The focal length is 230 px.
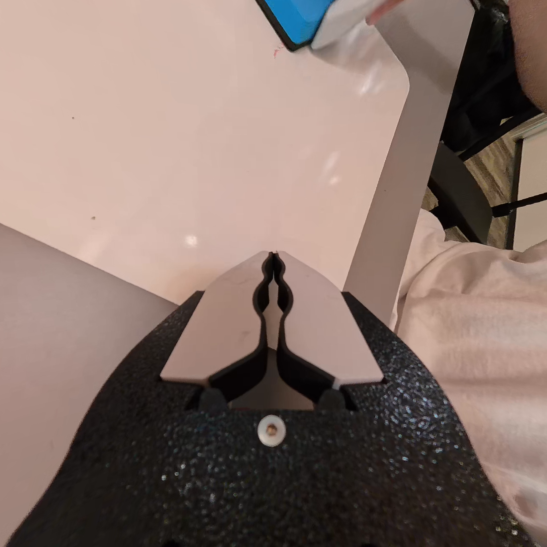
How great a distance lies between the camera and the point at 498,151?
2.521 metres

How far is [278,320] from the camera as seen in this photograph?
0.146 m

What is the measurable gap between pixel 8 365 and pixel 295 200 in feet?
0.540

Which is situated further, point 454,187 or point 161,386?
point 454,187

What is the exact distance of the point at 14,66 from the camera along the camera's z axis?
99 millimetres

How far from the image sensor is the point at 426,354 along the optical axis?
0.806 ft

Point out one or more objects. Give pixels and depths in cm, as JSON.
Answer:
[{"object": "black chair", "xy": [455, 189], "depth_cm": 38.5}, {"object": "red trace", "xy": [277, 50], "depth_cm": 16.9}, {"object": "eraser", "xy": [295, 20], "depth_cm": 15.8}, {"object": "white whiteboard", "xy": [177, 134], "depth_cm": 12.9}, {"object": "grey table", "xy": [52, 310], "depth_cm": 9.7}]

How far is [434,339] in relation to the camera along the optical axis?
247 millimetres

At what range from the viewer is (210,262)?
130mm

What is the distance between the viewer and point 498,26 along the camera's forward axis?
725mm

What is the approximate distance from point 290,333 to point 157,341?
0.043m

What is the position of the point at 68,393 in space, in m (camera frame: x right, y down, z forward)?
(-0.086, 0.050, 0.096)

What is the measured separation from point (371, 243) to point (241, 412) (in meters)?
0.180

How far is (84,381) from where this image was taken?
99 mm

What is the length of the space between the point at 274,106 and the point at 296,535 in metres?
0.204

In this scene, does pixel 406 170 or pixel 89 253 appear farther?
pixel 406 170

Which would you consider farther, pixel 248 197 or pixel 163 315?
pixel 248 197

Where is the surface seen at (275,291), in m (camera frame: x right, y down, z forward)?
(0.002, 0.011, 0.146)
